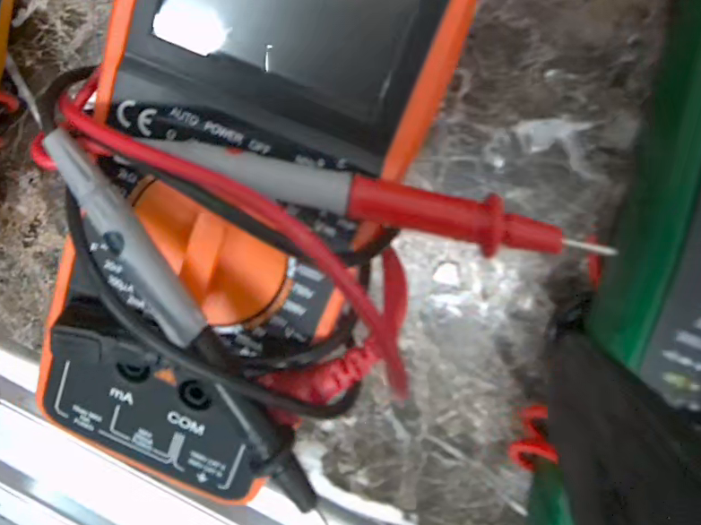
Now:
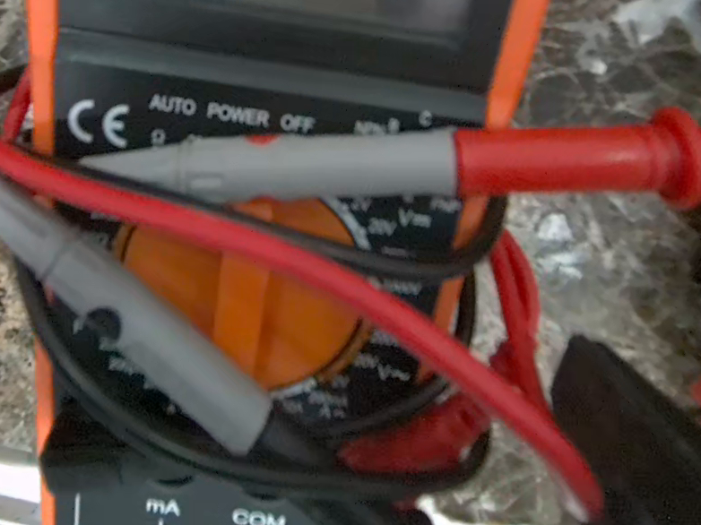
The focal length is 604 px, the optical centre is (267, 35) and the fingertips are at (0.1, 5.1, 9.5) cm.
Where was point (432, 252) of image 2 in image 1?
[335, 249]
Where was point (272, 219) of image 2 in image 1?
[237, 196]
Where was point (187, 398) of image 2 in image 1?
[155, 307]
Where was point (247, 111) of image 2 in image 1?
[230, 131]
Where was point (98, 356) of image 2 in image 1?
[102, 268]
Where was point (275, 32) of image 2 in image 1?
[257, 86]
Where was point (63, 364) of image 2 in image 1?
[84, 262]
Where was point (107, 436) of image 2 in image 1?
[102, 311]
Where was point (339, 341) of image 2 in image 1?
[262, 303]
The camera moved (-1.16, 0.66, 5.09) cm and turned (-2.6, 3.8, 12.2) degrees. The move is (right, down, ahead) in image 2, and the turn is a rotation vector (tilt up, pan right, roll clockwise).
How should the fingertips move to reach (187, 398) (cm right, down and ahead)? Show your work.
Same point in image 1: (155, 307)
Lens distortion: small
Without the rotation = (155, 307) rotated by (2.6, -3.8, -12.2) degrees = (173, 299)
Parallax in y = 299 - 398 = -99 px
Pixels from centre = 299 - 35 = 264 px
Depth = (focal length × move down - pixels from centre × move ahead) / parallax = (604 × 0.66 - 264 × 5.09) / (-99) = (398.64 - 1343.76) / (-99) = -945.12 / (-99) = 9.5 cm
Right of the camera ≈ -1.3 cm
Down from the camera ≈ 5.3 cm
Offset = (right, down, depth) - fingertips = (-1.3, 5.3, 9.5) - (0.1, 5.1, 9.5) = (-1.4, 0.2, 0.0) cm
Would closing now pinch that exact spot? yes
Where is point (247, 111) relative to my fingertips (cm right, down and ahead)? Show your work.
Same point in image 1: (230, 131)
Lens distortion: small, but non-square pixels can throw off triangulation
Depth ≈ 8.9 cm
Right of the camera = (x - centre x) × depth / focal length = (247 - 267) × 8.9 / 604 = -0.3 cm
Down from the camera = (y - centre y) × depth / focal length = (111 - 35) × 8.9 / 604 = 1.1 cm
Offset = (right, down, depth) - fingertips = (-0.3, 1.1, 8.9) - (0.1, 5.1, 9.5) = (-0.4, -4.0, -0.6) cm
Would closing now pinch that exact spot? no
